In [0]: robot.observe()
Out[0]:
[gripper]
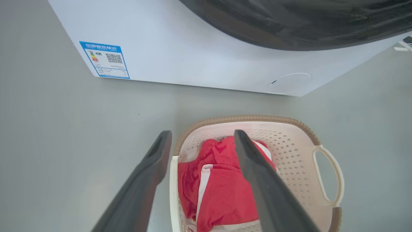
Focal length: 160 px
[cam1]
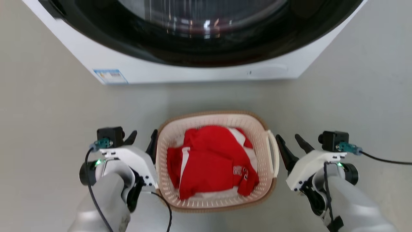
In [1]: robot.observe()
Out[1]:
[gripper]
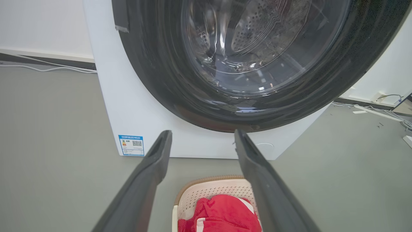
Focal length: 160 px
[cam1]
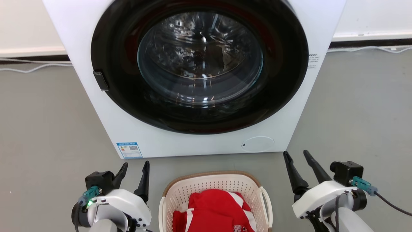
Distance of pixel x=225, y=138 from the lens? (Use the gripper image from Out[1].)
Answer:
about 0.493 metres
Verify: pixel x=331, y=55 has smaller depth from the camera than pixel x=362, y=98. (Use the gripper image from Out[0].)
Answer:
yep
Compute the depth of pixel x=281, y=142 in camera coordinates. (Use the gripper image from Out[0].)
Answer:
about 0.352 metres
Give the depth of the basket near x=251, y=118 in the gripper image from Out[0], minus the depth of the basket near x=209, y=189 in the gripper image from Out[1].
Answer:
-0.132 metres
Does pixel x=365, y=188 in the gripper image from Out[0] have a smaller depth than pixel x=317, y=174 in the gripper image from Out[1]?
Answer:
yep
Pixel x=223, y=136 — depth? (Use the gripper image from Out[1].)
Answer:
about 0.480 metres
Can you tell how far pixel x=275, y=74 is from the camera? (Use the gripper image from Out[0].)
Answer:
about 0.373 metres
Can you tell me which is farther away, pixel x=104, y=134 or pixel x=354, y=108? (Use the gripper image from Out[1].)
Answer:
pixel x=354, y=108
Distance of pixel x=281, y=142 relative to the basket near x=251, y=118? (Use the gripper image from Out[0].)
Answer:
about 0.126 metres
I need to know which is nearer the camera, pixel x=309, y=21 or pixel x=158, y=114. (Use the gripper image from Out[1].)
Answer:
pixel x=309, y=21
